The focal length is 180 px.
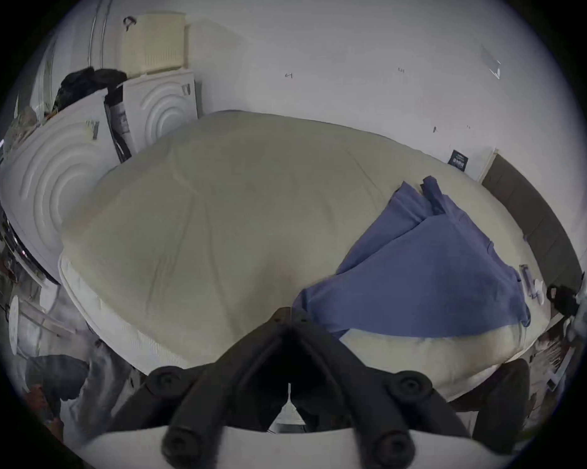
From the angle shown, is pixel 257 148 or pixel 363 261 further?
pixel 257 148

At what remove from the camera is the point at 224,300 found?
200mm

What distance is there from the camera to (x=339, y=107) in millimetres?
872

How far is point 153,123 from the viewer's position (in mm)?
579

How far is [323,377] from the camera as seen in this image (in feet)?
0.192

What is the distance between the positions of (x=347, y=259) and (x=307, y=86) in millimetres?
1071

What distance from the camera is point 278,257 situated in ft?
0.814

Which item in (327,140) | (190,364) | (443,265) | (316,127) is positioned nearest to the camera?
(190,364)

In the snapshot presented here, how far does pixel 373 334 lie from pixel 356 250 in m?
0.129

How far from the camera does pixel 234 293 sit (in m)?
0.207

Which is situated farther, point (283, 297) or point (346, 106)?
point (346, 106)

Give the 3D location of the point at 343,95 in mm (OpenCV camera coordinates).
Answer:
(298, -823, 812)

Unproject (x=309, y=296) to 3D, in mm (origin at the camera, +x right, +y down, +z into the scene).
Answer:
(19, 76, 208)

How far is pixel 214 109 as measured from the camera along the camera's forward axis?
975 mm

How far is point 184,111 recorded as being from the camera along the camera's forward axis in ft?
2.519

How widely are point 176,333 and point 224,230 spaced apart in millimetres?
171

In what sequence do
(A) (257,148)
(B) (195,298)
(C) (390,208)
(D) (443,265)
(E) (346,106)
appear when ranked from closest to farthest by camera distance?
(B) (195,298) → (D) (443,265) → (C) (390,208) → (A) (257,148) → (E) (346,106)

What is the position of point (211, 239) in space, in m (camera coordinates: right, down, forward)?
(-0.127, 0.007, 0.258)

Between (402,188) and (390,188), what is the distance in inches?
1.28

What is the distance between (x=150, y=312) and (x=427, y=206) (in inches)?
22.75

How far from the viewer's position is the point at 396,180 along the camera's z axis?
0.457 meters

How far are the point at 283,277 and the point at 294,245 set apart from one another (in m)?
0.056

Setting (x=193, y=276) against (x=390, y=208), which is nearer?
(x=193, y=276)
